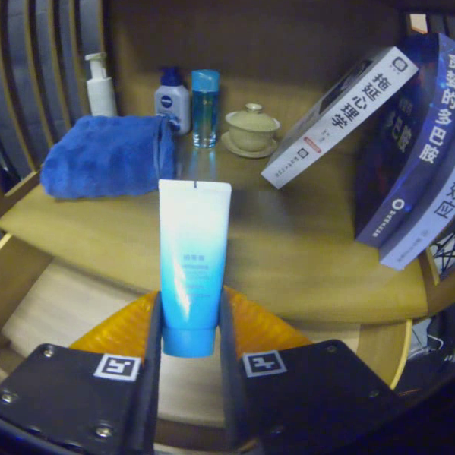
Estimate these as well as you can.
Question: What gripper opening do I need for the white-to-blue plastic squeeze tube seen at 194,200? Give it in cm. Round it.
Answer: 3 centimeters.

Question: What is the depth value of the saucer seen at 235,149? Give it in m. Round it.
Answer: 0.36 meters.

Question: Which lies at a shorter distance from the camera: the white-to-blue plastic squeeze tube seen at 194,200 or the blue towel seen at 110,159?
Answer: The white-to-blue plastic squeeze tube.

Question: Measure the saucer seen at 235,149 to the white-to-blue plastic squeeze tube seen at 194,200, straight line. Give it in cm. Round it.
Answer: 27 centimeters.

